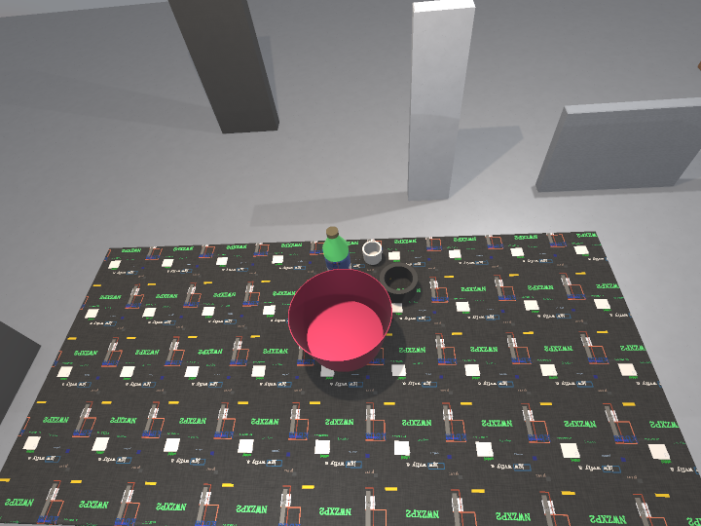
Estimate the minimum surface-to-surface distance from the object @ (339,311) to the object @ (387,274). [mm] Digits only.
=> 42
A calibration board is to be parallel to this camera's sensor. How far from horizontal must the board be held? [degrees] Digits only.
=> 37
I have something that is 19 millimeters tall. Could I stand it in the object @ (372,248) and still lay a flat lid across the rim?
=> yep
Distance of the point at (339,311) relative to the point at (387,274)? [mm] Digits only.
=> 164
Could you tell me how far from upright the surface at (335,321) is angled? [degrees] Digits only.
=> 90
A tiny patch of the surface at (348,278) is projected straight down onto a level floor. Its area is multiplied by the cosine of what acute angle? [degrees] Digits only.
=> 79
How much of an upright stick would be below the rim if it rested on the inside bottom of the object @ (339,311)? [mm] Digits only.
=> 116
